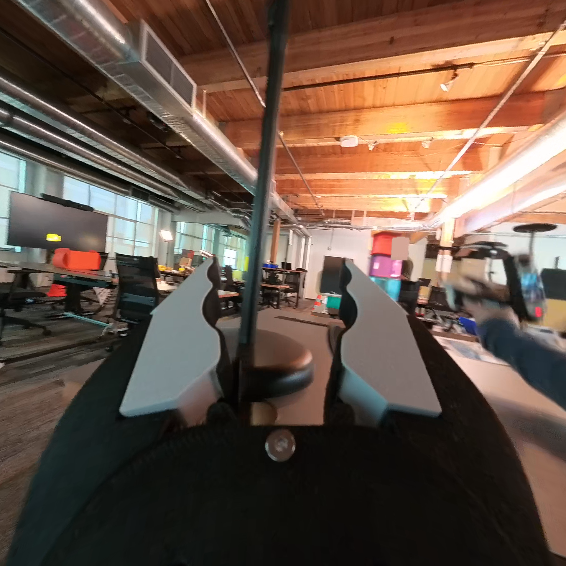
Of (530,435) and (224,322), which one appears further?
(224,322)

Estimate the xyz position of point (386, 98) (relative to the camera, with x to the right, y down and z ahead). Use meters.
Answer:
(1.387, -2.476, 3.188)

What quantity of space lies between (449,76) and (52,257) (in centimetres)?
718.8

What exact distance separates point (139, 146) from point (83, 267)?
9.364 ft

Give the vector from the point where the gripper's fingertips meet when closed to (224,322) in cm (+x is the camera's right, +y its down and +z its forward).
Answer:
(-17.3, 13.0, 54.6)

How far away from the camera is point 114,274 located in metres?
2.960

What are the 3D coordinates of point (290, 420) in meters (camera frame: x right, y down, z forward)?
(0.009, 0.153, 0.264)

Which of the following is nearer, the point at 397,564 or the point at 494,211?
the point at 397,564

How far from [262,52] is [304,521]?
357.7 centimetres

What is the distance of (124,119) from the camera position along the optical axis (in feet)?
13.266

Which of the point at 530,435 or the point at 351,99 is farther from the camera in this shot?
the point at 351,99

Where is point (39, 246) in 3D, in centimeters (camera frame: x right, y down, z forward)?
(-469.6, -69.8, 458.8)

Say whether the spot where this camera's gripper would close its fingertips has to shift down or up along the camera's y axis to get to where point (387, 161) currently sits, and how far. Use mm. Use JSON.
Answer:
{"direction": "up", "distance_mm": 2268}

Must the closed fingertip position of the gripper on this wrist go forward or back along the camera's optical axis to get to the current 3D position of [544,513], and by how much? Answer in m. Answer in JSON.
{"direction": "forward", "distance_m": 0.032}

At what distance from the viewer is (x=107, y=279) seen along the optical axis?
278.1cm

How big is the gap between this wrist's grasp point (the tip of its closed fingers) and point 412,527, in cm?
12.7

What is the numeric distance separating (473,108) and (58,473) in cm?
449.9

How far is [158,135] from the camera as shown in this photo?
175.14 inches

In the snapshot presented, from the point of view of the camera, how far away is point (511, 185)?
13.381ft

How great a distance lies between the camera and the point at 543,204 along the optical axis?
4.341 m

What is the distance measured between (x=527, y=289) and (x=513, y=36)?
2893 mm

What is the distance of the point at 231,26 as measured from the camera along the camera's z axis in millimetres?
2454

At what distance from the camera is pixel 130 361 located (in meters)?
0.072

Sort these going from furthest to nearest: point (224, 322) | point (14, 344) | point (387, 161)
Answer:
point (387, 161) → point (14, 344) → point (224, 322)

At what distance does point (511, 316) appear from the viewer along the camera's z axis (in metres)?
0.436

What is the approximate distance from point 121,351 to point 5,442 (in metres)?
1.889

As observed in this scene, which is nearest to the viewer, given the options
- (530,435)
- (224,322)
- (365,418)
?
(365,418)
